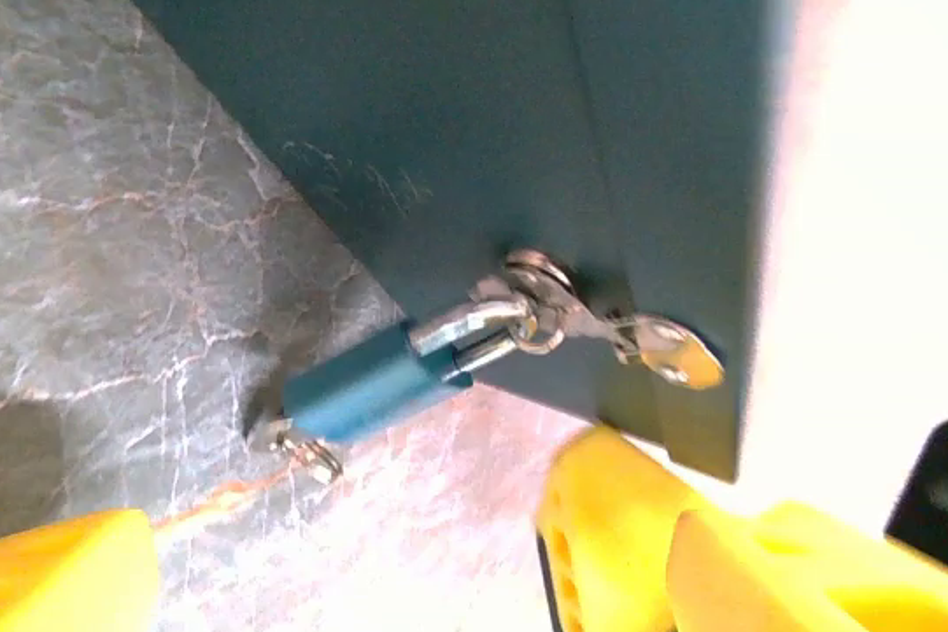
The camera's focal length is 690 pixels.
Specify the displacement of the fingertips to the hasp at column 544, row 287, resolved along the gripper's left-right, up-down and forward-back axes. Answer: right: 1.8 cm, then up: 3.0 cm, then forward: 1.8 cm
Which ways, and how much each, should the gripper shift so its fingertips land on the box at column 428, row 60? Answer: right: 0.1 cm, then up: 6.3 cm, then forward: 0.2 cm
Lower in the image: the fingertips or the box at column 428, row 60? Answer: the fingertips
